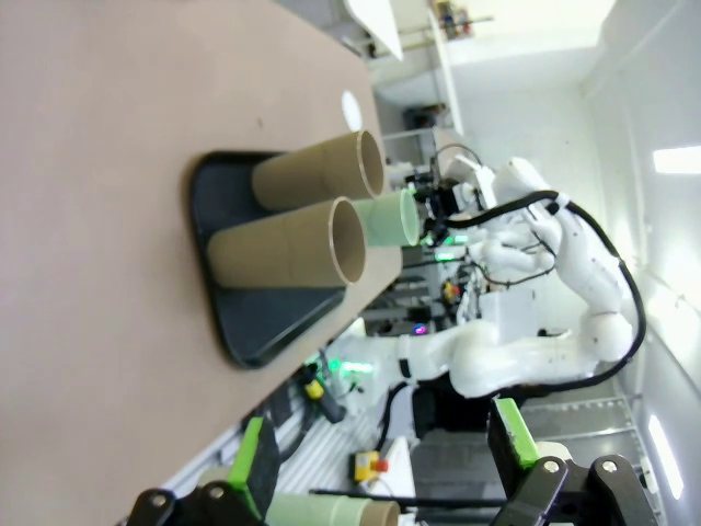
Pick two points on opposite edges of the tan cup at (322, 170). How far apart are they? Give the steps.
True size: about 17.0 cm
Edges: (252, 183), (382, 161)
Size in pixels = sqrt((382 - 252)^2 + (183 - 161)^2) = 132 px
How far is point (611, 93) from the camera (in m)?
3.512
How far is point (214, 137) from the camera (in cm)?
44.4
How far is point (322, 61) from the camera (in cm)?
74.3
